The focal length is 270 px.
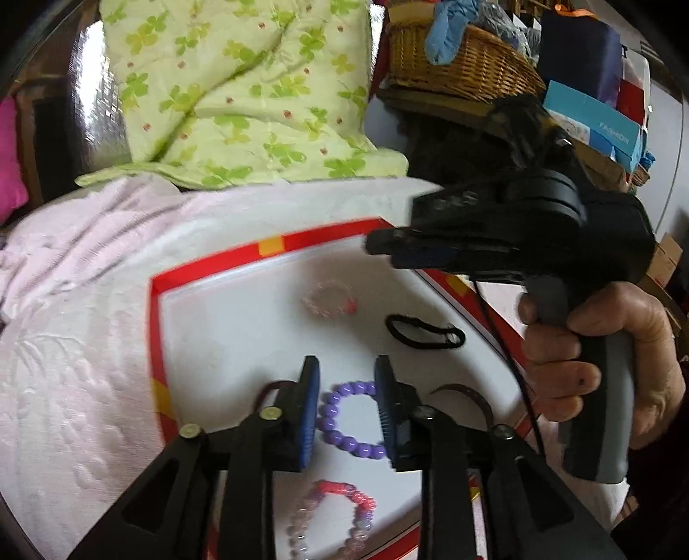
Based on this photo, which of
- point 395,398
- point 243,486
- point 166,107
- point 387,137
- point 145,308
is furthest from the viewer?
point 387,137

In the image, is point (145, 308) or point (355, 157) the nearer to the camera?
point (145, 308)

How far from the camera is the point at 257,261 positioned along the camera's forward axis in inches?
9.99

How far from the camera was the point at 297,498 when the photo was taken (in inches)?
4.56

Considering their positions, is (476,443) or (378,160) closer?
(476,443)

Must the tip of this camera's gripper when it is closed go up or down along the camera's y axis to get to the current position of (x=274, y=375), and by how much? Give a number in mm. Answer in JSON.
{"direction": "down", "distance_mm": 21}

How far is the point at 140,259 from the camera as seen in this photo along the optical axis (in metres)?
0.279

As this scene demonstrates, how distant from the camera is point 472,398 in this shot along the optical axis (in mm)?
173

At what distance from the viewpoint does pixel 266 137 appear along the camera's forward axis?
54.3cm

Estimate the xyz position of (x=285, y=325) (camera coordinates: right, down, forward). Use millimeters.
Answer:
(-46, 24, 206)

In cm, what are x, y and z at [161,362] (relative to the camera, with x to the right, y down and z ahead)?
(-13.4, 4.9, 15.5)

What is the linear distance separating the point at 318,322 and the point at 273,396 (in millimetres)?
74

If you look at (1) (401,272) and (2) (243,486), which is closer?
(2) (243,486)

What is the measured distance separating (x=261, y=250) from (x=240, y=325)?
0.085m

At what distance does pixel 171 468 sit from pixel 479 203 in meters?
0.146

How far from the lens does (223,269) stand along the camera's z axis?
236 mm

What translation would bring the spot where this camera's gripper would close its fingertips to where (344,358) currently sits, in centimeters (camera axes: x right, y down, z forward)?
(0.0, 1.2, 6.0)

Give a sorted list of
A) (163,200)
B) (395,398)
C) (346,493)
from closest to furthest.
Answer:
(395,398)
(346,493)
(163,200)

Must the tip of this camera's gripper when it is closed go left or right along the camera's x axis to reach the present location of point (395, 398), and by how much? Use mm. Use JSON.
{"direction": "right", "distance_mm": 19}

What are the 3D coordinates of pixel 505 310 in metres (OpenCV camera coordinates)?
(0.189, 0.017, 0.267)

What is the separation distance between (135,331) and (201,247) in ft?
0.476

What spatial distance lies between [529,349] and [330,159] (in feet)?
1.880

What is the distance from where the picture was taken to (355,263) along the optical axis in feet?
0.904

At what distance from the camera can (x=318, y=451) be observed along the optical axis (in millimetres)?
139

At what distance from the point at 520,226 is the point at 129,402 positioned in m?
0.262

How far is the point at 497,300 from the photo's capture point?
0.915 feet

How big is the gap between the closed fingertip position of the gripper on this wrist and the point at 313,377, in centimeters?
2.8
